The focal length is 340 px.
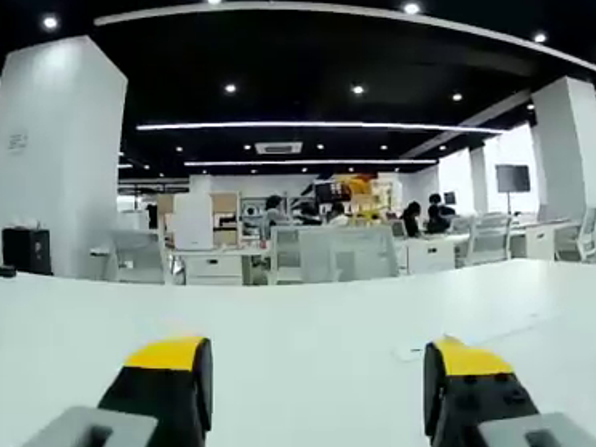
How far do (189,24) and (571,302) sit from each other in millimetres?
3500

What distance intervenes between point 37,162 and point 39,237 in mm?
658

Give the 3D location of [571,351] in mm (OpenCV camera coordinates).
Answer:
(328, 172, 291)

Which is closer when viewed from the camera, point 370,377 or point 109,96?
point 370,377

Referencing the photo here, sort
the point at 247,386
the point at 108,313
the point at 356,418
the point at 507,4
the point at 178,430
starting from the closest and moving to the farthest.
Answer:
1. the point at 178,430
2. the point at 356,418
3. the point at 247,386
4. the point at 108,313
5. the point at 507,4

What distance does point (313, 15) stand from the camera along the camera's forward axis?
273.7 centimetres

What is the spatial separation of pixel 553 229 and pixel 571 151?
1391 mm

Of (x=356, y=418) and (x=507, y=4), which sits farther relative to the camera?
(x=507, y=4)

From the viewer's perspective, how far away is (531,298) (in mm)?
552

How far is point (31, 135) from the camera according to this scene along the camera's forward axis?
2047 millimetres

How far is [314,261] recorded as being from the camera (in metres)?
1.496

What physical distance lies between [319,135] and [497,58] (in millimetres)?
2871

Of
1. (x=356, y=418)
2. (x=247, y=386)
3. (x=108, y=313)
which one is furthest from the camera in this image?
(x=108, y=313)

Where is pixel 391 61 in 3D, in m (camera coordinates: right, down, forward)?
(1.105, -1.884, 3.538)

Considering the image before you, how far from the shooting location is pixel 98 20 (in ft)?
7.158

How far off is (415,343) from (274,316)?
0.970ft

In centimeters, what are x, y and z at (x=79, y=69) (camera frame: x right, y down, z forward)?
(-183.0, -119.0, 213.8)

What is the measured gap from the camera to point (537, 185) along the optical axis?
468.1cm

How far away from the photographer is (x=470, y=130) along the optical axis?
16.342ft

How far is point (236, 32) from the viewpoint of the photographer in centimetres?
298.8

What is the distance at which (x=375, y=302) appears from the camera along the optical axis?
2.383 ft

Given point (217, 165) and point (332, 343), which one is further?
point (217, 165)

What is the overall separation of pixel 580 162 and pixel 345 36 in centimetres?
313.6
